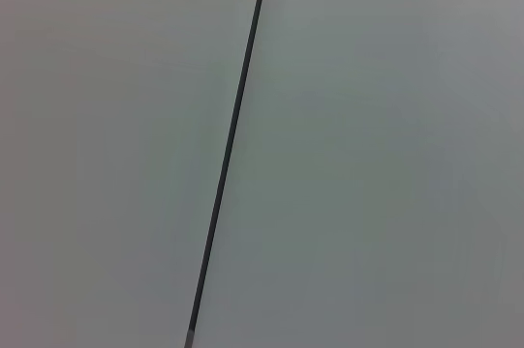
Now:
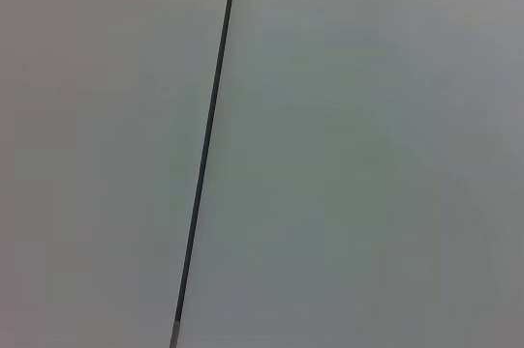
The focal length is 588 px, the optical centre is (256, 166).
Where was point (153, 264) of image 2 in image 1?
[168, 267]
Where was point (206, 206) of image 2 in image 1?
[227, 209]
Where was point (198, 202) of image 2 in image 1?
[218, 204]
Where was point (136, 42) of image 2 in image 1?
[160, 33]
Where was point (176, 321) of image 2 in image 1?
[190, 330]
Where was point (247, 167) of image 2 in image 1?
[271, 170]
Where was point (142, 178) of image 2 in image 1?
[161, 176]
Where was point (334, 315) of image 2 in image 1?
[359, 332]
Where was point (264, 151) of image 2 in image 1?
[291, 153]
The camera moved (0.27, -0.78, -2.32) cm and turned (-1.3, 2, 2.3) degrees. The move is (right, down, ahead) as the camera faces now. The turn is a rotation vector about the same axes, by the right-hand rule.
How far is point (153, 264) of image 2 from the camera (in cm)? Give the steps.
Match in image 1: (168, 267)
Lens distortion: small
Without the rotation = (168, 267) rotated by (1.3, -2, -2.3) degrees = (151, 258)
Disparity in y = 258 - 264 = -6 px, too small to triangulate
Depth by eye ~ 40.5 cm
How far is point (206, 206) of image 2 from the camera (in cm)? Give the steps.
Match in image 1: (227, 209)
Lens distortion: small
Without the rotation = (227, 209) rotated by (1.3, -2, -2.3) degrees = (208, 197)
Disparity in y = 197 - 206 = -9 px, too small to triangulate
Depth by eye ~ 41.8 cm
